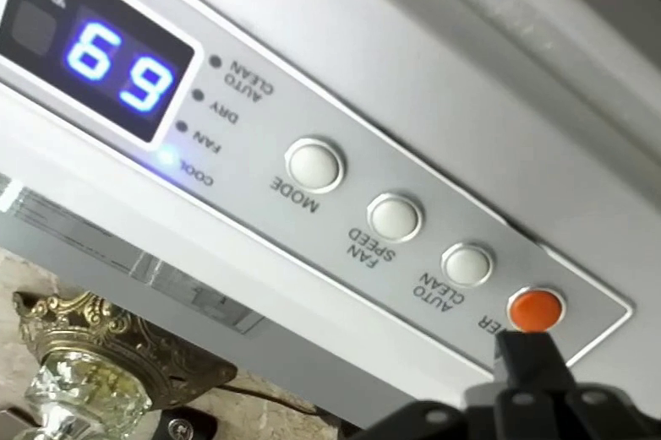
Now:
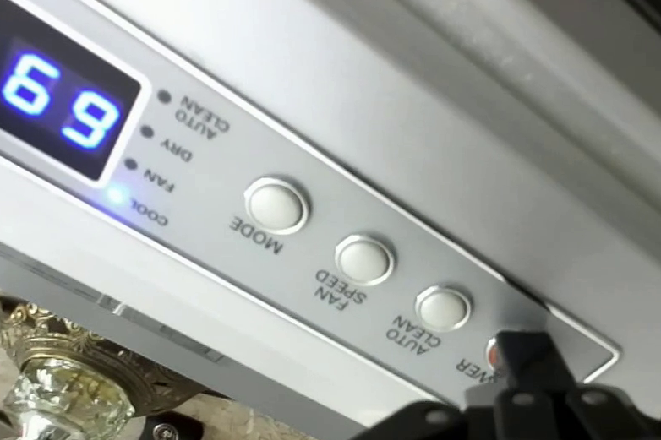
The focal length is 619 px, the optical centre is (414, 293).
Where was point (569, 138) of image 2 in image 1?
[586, 101]
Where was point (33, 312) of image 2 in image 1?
[54, 306]
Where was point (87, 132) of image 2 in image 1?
[143, 96]
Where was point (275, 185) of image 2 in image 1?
[313, 145]
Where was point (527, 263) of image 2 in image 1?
[544, 221]
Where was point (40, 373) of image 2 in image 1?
[60, 366]
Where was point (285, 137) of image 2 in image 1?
[324, 100]
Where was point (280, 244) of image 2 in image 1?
[316, 203]
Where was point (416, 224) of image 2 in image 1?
[443, 183]
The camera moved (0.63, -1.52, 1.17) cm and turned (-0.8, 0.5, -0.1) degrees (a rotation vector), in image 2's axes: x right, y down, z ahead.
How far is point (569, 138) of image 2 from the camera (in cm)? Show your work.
Match in image 1: (586, 101)
Lens distortion: small
With the camera's turn undone = (586, 101) rotated by (0.8, -0.5, 0.1) degrees = (581, 92)
Disparity in y = 92 - 138 = -46 px
Pixels from centre = 92 - 293 = -201 px
Depth = (focal length * move down - pixels from centre * move ahead) / disparity = (619 * (-1.52) - (-201) * 1.17) / (-46) = (-940.88 - (-235.17)) / (-46) = -705.71 / (-46) = 15.3 cm
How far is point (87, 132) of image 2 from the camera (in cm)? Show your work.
Match in image 1: (143, 96)
Lens distortion: small
With the camera's turn undone = (143, 96) rotated by (0.8, -0.5, 0.1) degrees = (136, 85)
Disparity in x = 136 - 87 = 49 px
Pixels from centre = 136 - 414 = -278 px
Depth = (focal length * move right - pixels from centre * move ahead) / disparity = (619 * 0.63 - (-278) * 1.17) / 49 = (389.97 - (-325.26)) / 49 = 715.23 / 49 = 14.6 cm
